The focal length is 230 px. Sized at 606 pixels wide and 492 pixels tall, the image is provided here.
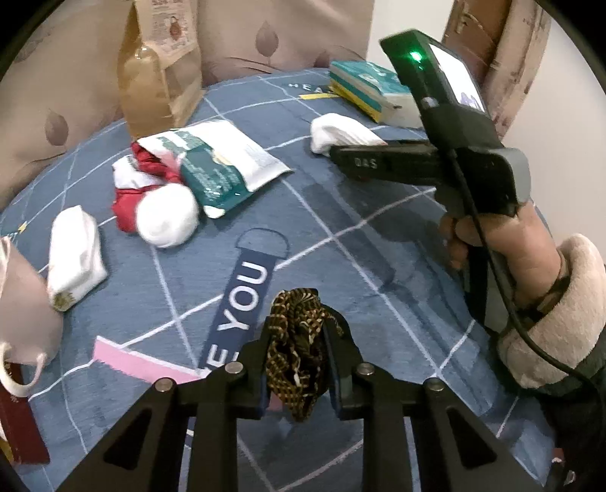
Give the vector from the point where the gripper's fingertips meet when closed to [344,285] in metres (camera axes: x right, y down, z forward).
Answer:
(0.031, -0.018, 0.024)

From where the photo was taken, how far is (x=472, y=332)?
14.0 cm

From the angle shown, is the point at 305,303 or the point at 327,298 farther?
the point at 327,298

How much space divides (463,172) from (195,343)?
0.185m

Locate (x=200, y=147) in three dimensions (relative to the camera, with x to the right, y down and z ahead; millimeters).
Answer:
(-82, -95, 165)

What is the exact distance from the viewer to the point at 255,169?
0.178 m

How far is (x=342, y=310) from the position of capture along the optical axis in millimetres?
145

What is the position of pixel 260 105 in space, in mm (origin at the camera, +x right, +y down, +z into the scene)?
(-57, -229, 284)

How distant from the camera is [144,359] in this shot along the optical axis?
0.375ft

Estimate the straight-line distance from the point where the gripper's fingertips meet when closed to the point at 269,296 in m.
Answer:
0.028

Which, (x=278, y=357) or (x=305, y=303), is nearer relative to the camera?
(x=278, y=357)

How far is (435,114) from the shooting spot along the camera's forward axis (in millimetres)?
87

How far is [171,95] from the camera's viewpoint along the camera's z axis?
0.199 meters

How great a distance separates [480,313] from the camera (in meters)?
0.139

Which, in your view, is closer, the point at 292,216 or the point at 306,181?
the point at 292,216

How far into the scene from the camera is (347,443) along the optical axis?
102mm

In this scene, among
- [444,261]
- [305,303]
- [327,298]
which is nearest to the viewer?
[305,303]

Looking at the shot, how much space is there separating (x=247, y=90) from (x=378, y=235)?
1.128 ft

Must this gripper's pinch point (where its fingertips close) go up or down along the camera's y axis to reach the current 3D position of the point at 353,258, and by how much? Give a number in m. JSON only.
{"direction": "up", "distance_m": 0.036}

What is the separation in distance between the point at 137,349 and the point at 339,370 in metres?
0.128

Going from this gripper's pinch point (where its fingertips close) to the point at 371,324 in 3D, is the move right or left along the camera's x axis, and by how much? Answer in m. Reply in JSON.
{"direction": "right", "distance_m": 0.046}

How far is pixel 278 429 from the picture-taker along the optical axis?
10.6 cm

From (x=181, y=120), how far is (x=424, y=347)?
0.364 m

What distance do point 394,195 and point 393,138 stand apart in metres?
0.132

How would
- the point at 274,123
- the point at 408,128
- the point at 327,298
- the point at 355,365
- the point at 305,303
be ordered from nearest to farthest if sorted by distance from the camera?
1. the point at 355,365
2. the point at 305,303
3. the point at 327,298
4. the point at 274,123
5. the point at 408,128

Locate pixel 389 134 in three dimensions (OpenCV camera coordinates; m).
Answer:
(0.127, -0.178, 0.274)

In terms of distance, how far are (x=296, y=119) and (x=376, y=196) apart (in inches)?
6.34
